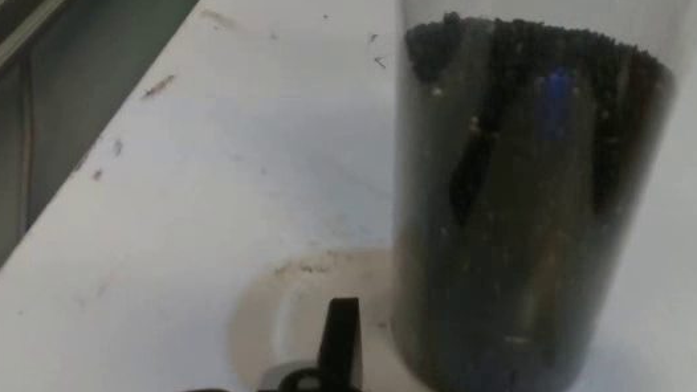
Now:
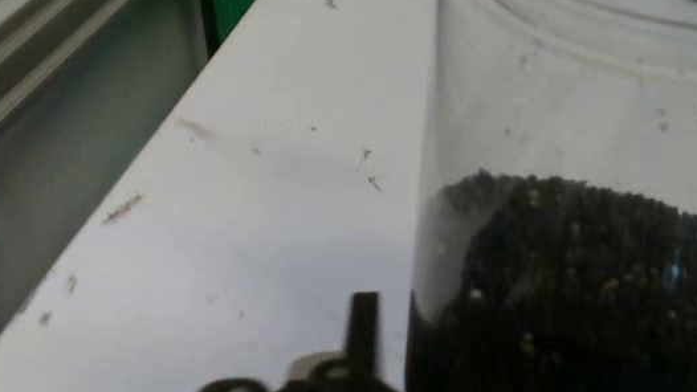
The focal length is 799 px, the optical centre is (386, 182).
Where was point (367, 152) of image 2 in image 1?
[374, 36]
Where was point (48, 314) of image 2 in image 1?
[100, 171]
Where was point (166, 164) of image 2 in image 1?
[193, 50]
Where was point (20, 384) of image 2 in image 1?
[81, 226]
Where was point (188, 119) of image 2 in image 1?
[212, 10]
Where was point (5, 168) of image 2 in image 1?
[46, 74]
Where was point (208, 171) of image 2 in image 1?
[231, 55]
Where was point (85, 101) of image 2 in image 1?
[114, 12]
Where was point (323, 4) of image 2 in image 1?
out of view
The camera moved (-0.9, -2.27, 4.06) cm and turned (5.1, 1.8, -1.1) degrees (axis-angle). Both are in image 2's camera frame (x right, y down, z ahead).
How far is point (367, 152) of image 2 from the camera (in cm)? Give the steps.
In image 1: (374, 36)
Lens distortion: small
Corrected for the turn = (374, 36) rotated by (-5.1, -1.8, 1.1) degrees = (351, 108)
Shift in y = 108 - 152 = -44 px
Pixels from centre = 108 - 182 = -74 px
Depth = (focal length * move down - pixels from centre * move ahead) / shift = (799 * (-2.27) - (-74) * 4.06) / (-44) = (-1813.73 - (-300.44)) / (-44) = -1513.29 / (-44) = 34.4 cm
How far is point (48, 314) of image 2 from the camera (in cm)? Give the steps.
In image 1: (100, 171)
Lens distortion: small
Corrected for the turn = (100, 171) rotated by (-5.1, -1.8, 1.1) degrees = (70, 237)
Shift in y = 237 - 314 = -77 px
Pixels from centre = 237 - 182 = 55 px
Depth = (focal length * move down - pixels from centre * move ahead) / shift = (799 * (-2.27) - 55 * 4.06) / (-77) = (-1813.73 - 223.3) / (-77) = -2037.03 / (-77) = 26.5 cm
